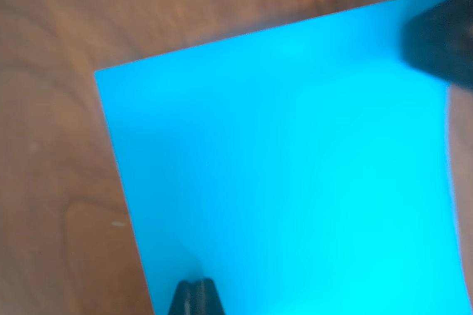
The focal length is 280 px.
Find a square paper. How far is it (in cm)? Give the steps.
Pixel: (279, 175)
Edge pixels: (136, 241), (450, 166)
Span in the image = sqrt((450 - 136)**2 + (241 - 166)**2) = 323 px
Actual span ~ 12.1 cm
Depth = focal length * actual span / span in the image = 280 * 12.1 / 323 = 10.5 cm
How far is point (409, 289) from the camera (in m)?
0.11
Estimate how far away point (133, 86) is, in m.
0.09
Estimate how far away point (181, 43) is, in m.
0.09
